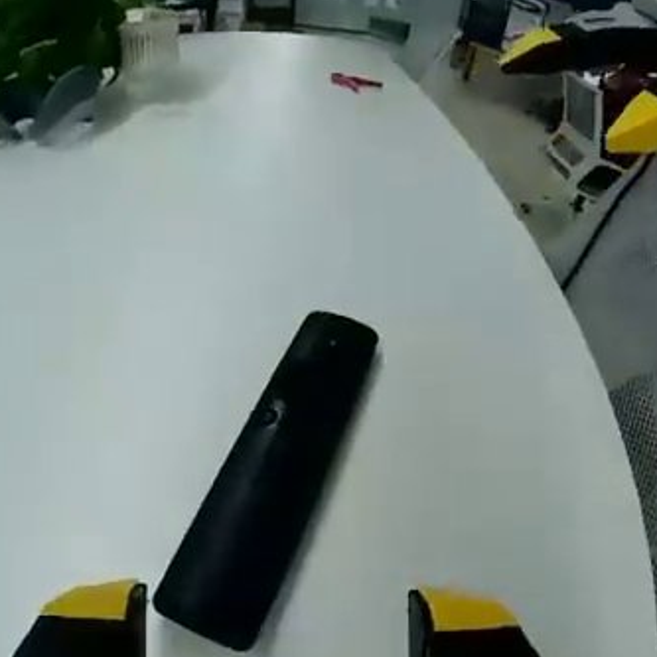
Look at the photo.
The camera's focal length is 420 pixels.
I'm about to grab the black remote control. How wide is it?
3.7 centimeters
